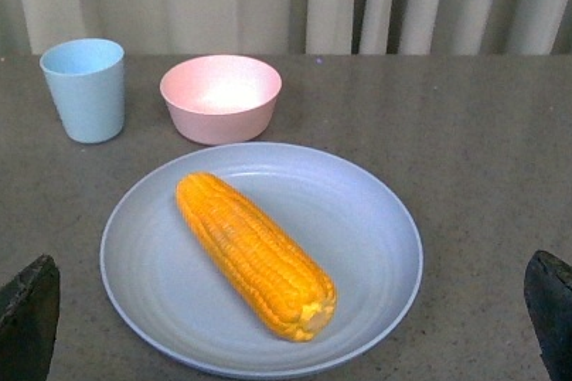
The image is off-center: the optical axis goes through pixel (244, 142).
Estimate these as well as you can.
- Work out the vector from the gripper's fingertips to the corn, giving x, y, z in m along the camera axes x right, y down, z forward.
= (0.001, 0.049, 0.265)
